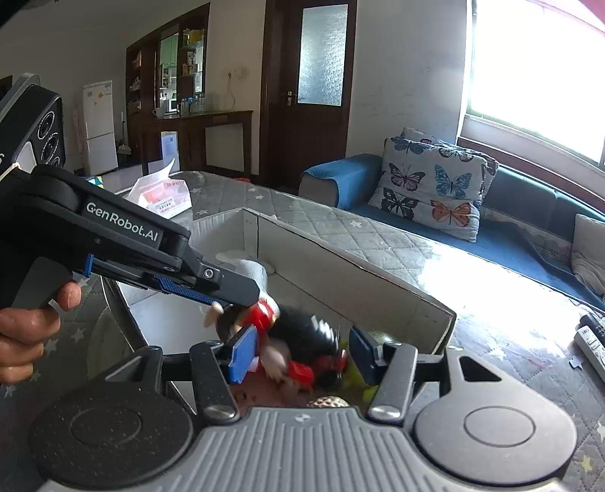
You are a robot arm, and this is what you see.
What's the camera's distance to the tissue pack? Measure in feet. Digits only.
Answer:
1.5
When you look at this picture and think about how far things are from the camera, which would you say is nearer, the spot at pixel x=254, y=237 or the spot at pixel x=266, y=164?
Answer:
spot at pixel x=254, y=237
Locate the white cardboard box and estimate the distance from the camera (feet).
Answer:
x=340, y=280, 0.9 feet
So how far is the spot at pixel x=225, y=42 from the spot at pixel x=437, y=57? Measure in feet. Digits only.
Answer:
6.4
